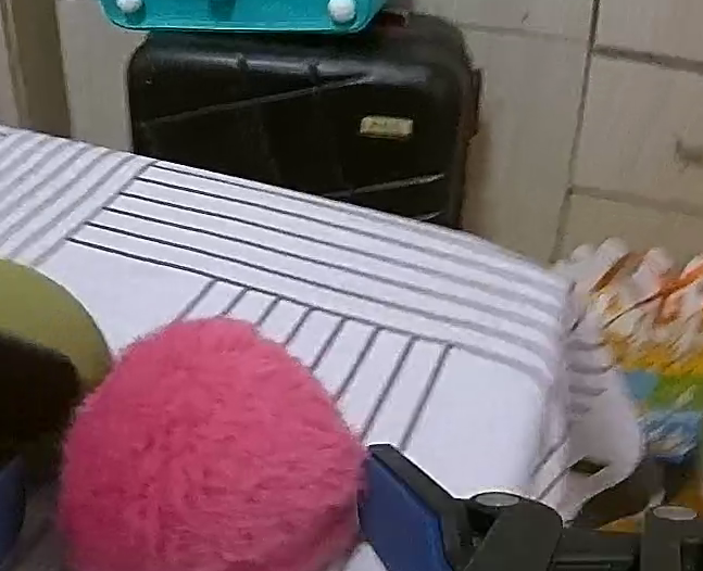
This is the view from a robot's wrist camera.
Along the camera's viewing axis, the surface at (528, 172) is 98.6 centimetres out.
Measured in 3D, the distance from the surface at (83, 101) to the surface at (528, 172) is 60.1 centimetres.
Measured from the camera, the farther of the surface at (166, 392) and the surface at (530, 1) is the surface at (530, 1).
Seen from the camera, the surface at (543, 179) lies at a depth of 98.6 centimetres.
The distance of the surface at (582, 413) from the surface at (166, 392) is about 19.2 centimetres.
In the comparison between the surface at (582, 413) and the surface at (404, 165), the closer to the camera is the surface at (582, 413).
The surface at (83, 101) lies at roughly 104.9 centimetres from the camera.
